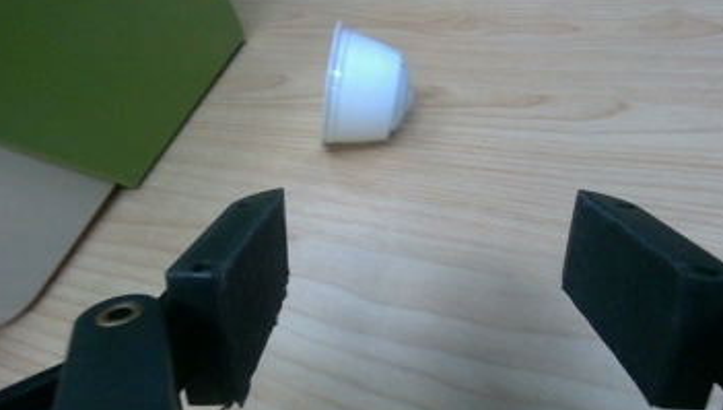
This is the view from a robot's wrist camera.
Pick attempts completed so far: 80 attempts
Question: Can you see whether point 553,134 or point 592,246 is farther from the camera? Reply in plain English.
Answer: Point 553,134 is further away.

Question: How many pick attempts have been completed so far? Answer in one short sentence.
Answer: So far, 80 attempts have been completed.

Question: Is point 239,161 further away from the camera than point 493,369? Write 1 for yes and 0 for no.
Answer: 1

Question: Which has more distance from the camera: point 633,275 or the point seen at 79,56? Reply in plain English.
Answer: The point seen at 79,56 is further away.

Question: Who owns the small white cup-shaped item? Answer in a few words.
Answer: Can't tell from the photo.

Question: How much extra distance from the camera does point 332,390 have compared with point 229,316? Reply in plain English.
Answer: It's 2.7 in farther away.

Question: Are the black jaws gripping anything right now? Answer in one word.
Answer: No

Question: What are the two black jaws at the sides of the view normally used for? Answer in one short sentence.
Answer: They are normally used to grip and hold objects.

